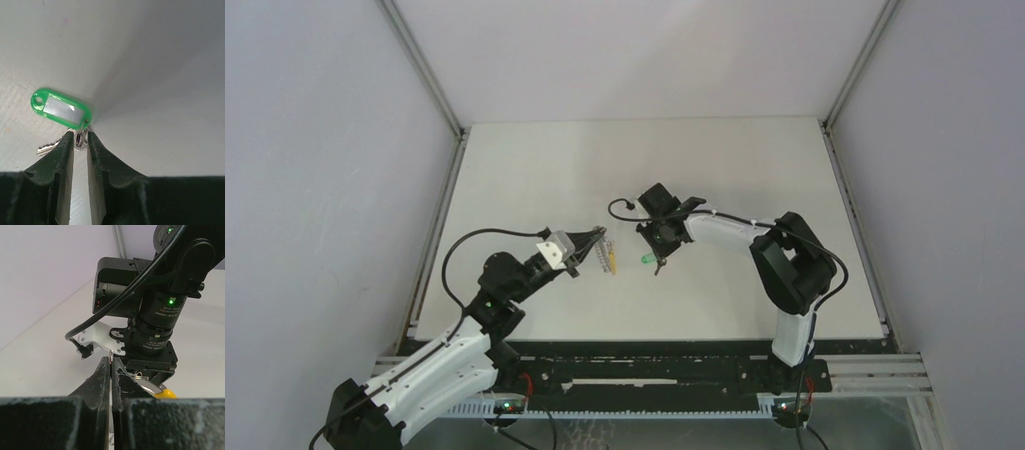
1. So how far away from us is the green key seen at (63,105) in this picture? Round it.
Around 15 centimetres.
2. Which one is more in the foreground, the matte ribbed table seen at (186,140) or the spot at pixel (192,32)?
It's the spot at pixel (192,32).
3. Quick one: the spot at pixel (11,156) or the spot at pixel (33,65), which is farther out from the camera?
The spot at pixel (11,156) is deeper.
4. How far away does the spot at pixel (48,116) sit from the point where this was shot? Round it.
The spot at pixel (48,116) sits about 15 centimetres away.
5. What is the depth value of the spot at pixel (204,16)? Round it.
Depth: 14 centimetres.
